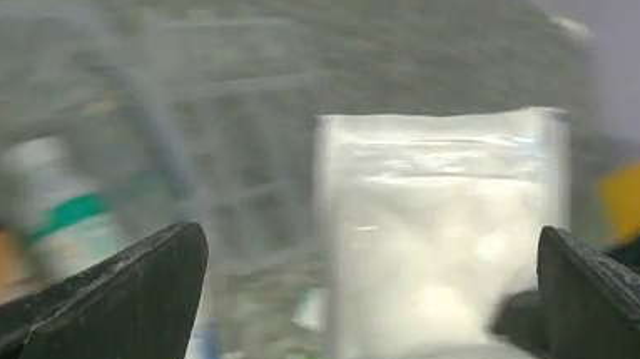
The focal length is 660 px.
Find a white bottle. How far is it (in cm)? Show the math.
Position in the image: (69, 222)
Edge pixels: (22, 224), (93, 184)
Size in pixels = √((93 - 22)² + (224 - 184)²) = 81 px
Actual size ≈ 5.0 cm
Distance = focal length × actual size / size in pixels = 660 × 5.0 / 81 = 40.7 cm
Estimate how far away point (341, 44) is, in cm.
66.1
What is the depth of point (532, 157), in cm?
23.0
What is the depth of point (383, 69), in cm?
68.8
